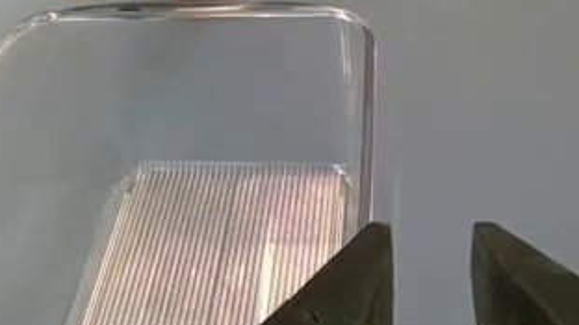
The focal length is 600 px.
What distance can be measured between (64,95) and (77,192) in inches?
2.18

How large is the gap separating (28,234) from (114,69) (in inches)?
3.22

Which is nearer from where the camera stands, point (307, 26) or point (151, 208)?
point (307, 26)

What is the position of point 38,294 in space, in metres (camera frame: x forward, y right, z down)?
(0.297, -0.113, 0.060)

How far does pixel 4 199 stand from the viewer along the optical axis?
266 mm

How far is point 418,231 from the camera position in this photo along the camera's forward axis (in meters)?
0.292

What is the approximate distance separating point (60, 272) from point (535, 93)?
26.7 centimetres

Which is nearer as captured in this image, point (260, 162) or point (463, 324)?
point (463, 324)

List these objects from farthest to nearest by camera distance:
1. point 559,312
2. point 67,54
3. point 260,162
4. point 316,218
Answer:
point 260,162 > point 316,218 > point 67,54 > point 559,312

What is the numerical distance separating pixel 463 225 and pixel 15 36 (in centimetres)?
21.4

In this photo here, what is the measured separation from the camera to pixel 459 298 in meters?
0.269

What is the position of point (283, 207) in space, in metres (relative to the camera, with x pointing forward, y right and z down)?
(0.310, -0.002, 0.022)

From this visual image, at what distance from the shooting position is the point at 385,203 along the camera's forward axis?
304mm

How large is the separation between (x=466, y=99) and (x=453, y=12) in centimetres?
7.6

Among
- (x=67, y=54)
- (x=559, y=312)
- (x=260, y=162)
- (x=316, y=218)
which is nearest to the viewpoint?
(x=559, y=312)

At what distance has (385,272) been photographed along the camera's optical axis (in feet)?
0.284

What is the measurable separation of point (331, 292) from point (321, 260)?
0.215 metres

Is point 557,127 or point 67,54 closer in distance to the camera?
point 67,54

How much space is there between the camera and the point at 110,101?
30.4 centimetres

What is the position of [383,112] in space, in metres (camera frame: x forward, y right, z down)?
(0.340, 0.054, -0.029)

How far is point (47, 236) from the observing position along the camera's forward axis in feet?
0.981

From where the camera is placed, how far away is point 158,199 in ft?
1.063

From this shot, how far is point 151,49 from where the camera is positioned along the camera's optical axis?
10.95 inches
